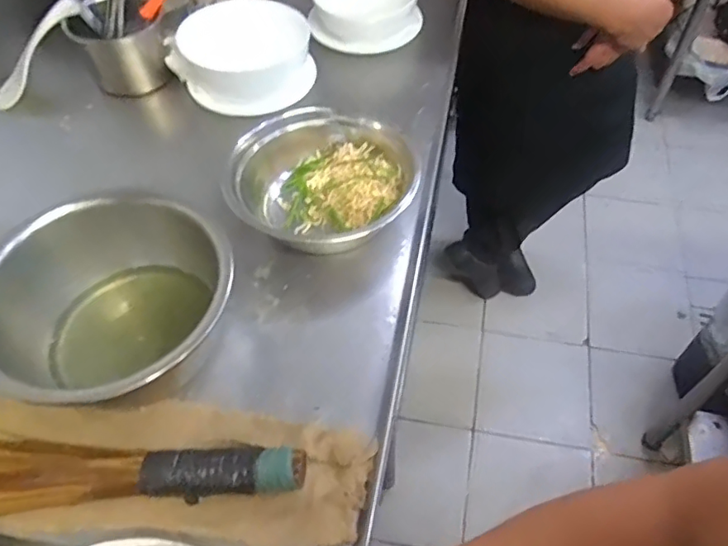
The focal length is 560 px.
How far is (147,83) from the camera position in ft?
3.040

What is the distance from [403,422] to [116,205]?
3.541ft

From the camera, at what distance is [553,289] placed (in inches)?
68.18

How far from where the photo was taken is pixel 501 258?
61.58 inches

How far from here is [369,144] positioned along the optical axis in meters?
0.748

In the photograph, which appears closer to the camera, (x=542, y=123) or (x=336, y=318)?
(x=336, y=318)

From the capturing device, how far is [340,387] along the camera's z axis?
2.165 feet

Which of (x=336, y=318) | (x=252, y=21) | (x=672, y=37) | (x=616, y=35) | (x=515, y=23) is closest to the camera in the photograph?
(x=336, y=318)

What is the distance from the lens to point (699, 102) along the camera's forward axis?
2155mm

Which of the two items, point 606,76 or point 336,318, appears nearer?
point 336,318

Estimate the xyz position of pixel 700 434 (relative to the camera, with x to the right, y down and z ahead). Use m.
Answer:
(0.777, 0.374, 1.258)

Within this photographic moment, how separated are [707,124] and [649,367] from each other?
1.269m

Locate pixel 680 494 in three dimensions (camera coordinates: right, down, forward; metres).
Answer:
(0.198, 0.138, 0.341)

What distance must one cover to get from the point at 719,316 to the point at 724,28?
1.316 metres

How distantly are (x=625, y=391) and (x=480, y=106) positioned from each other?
2.893 feet

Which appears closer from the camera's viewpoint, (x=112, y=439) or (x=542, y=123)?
(x=112, y=439)

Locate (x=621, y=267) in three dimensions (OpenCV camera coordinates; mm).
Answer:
(839, -19, 1790)

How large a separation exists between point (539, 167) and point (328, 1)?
654 mm

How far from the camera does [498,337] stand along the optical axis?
161.0cm

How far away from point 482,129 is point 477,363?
0.658 metres

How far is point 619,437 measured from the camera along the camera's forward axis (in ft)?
4.816

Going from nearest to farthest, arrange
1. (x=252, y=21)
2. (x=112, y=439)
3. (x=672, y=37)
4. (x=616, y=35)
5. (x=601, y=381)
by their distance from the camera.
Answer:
(x=112, y=439) → (x=252, y=21) → (x=616, y=35) → (x=601, y=381) → (x=672, y=37)

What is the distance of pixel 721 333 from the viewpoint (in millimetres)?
1255
